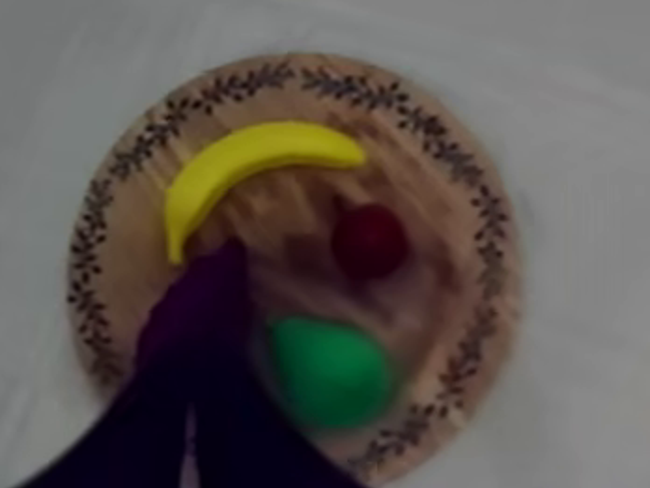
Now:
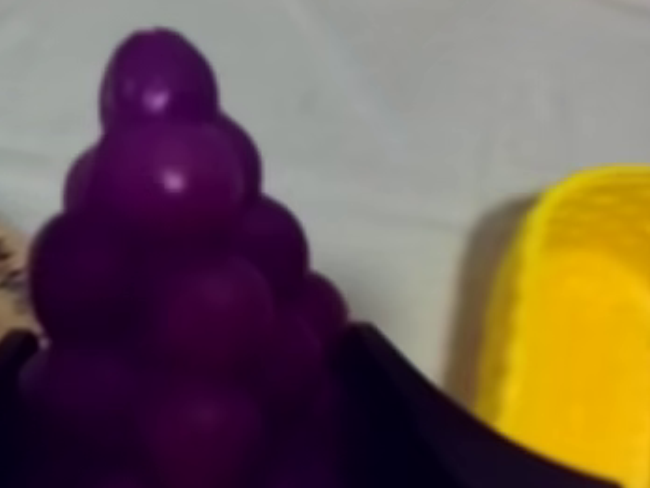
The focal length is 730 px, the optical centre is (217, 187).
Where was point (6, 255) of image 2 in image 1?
[442, 130]
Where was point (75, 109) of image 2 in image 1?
[496, 16]
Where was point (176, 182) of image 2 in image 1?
moved
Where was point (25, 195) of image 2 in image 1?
[454, 81]
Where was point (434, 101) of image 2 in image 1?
out of view
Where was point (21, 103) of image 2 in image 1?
[447, 3]
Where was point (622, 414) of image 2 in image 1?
out of view
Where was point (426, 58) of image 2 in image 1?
out of view
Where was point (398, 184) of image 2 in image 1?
out of view
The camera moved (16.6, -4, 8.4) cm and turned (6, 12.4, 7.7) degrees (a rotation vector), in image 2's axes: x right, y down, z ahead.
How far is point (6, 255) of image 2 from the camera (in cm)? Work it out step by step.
Same point in image 1: (442, 130)
Lens distortion: too large to triangulate
Depth by eye ≈ 40.9 cm
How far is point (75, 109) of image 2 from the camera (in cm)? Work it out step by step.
Same point in image 1: (496, 16)
Lens distortion: too large to triangulate
Depth by eye ≈ 45.2 cm
